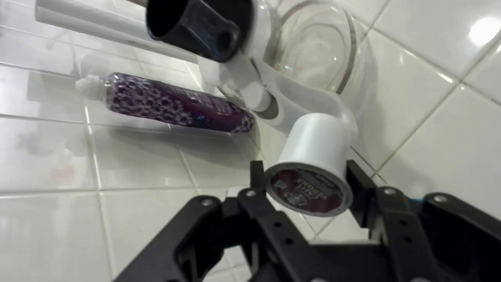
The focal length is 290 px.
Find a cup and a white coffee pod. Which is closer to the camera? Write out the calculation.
Cup: at (203, 29), depth ≈ 21.6 cm
White coffee pod: at (318, 142), depth ≈ 15.1 cm
Depths: 15.1 < 21.6
Answer: white coffee pod
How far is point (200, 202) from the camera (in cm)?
11.6
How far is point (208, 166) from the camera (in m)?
0.397
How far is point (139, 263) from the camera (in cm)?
8.6
